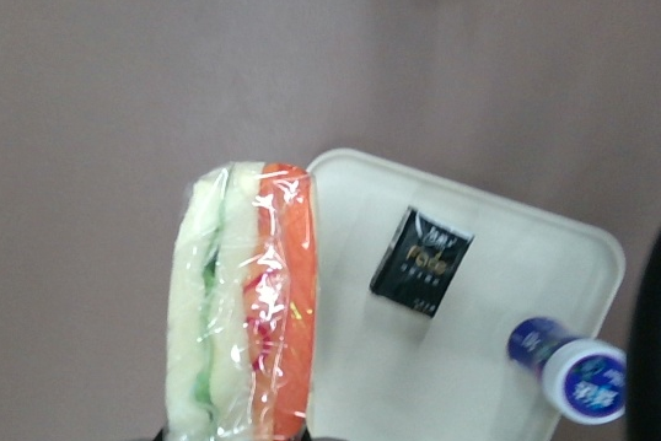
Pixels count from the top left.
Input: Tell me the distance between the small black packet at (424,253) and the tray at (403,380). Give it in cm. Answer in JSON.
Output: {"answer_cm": 11.7}
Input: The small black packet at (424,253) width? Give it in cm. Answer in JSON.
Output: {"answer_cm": 5.3}
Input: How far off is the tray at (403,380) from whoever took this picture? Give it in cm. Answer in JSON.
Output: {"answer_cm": 40.2}
